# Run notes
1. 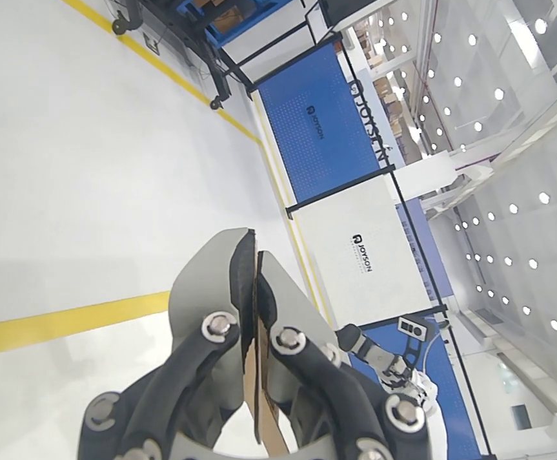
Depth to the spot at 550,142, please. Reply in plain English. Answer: As far as I can tell, the spot at 550,142 is 16ft from the camera.
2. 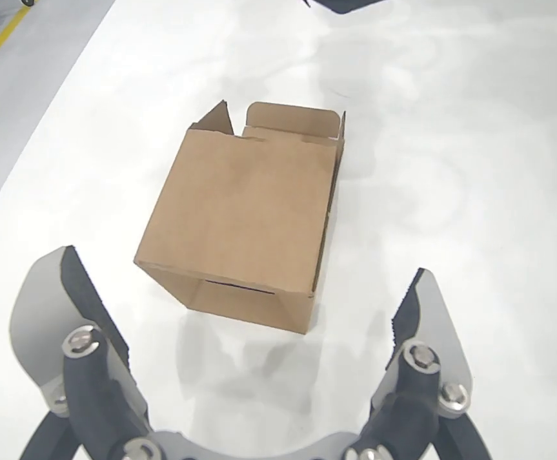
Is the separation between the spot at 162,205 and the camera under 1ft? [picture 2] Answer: yes
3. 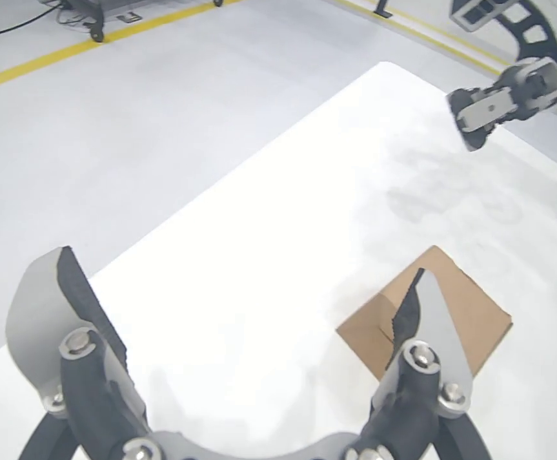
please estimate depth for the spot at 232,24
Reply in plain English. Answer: The spot at 232,24 lies at roughly 7ft from the camera.
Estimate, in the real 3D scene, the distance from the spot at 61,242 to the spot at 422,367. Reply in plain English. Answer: The actual distance between the spot at 61,242 and the spot at 422,367 is close to 4ft.
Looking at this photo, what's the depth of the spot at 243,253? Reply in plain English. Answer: The distance from the camera to the spot at 243,253 is 1ft.
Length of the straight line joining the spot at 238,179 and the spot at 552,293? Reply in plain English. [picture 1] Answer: The distance from the spot at 238,179 to the spot at 552,293 is 19ft.
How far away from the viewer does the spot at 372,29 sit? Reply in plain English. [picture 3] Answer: Relative to the camera, the spot at 372,29 sits at a depth of 8ft.
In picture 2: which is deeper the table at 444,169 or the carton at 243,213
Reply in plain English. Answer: Measured from the camera, the farther of the table at 444,169 and the carton at 243,213 is the table.
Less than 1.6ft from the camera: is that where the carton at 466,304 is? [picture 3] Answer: yes
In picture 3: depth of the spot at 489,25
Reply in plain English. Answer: Seen from the camera, the spot at 489,25 lies at a depth of 8ft.
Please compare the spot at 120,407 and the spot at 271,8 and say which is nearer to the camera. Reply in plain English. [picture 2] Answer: Between the spot at 120,407 and the spot at 271,8, the one that comes first in depth is the spot at 120,407.
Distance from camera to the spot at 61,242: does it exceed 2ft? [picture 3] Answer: yes
